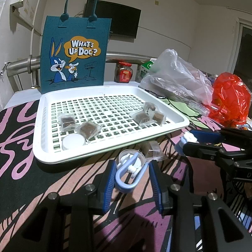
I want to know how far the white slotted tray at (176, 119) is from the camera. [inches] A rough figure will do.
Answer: 11 in
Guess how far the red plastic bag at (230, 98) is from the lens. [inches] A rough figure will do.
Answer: 13 in
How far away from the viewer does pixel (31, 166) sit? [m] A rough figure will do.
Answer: 0.15 m
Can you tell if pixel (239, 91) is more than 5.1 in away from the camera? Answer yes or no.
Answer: yes
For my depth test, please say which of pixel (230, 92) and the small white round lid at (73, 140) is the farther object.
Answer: pixel (230, 92)
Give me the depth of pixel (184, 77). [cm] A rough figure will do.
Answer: 42 cm
